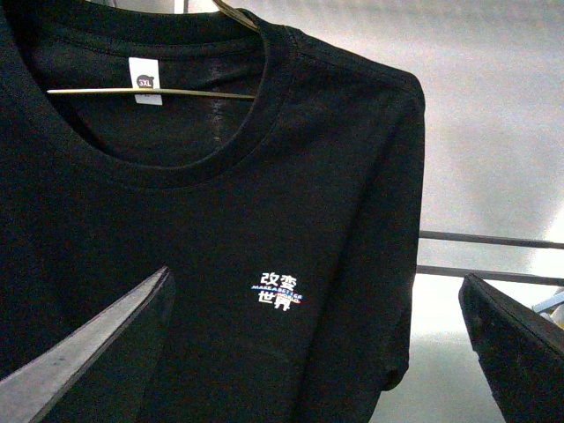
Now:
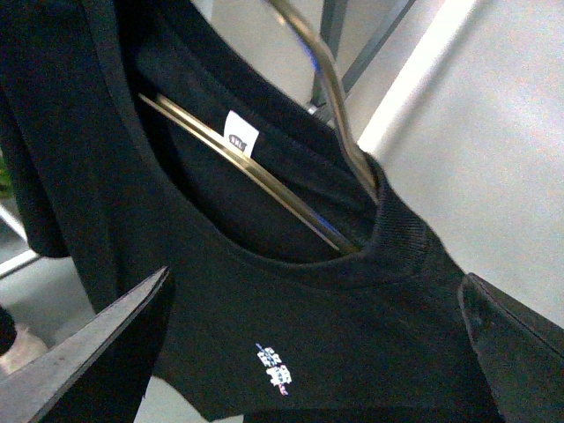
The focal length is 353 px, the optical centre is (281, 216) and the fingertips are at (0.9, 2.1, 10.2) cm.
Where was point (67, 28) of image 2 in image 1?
out of view
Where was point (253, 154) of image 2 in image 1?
[161, 83]
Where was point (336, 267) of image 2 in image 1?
[253, 113]
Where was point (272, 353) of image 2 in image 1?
[269, 277]
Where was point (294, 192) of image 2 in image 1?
[205, 90]
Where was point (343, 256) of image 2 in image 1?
[255, 97]
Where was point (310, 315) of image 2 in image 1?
[271, 185]
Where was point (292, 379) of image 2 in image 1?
[297, 282]
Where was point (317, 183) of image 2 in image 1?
[219, 70]
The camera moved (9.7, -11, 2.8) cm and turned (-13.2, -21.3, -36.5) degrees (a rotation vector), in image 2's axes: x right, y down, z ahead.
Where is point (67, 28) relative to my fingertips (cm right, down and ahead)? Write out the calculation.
In image 1: out of view, so can't triangulate
Estimated depth ≈ 18.9 cm
Right of the camera ≈ -11.6 cm
Down from the camera ≈ -10.2 cm
From the fingertips = (right, down, depth) - fingertips = (-11.6, -10.2, 18.9) - (0.9, 2.1, 10.2) = (-12.5, -12.3, 8.7) cm
Between the fingers? no
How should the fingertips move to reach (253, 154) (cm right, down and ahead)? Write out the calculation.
In image 1: (161, 83)
Lens distortion: small
Corrected for the turn = (161, 83) rotated by (13.2, 21.3, 36.5) degrees = (424, -25)
Disparity in y = -25 - 154 = -179 px
Pixels from centre = -25 - 216 = -241 px
Depth = (focal length · move down - pixels from centre · move ahead) / disparity = (353 · (-11) - (-241) · 2.8) / (-179) = (-3883 - (-674.8)) / (-179) = -3208.2 / (-179) = 17.9 cm
Right of the camera = (x - centre x) · depth / focal length = (253 - 281) · 17.9 / 353 = -1.4 cm
Down from the camera = (y - centre y) · depth / focal length = (154 - 216) · 17.9 / 353 = -3.1 cm
From the fingertips = (right, down, depth) - fingertips = (-1.4, -3.1, 17.9) - (0.9, 2.1, 10.2) = (-2.3, -5.2, 7.7) cm
Between the fingers? no
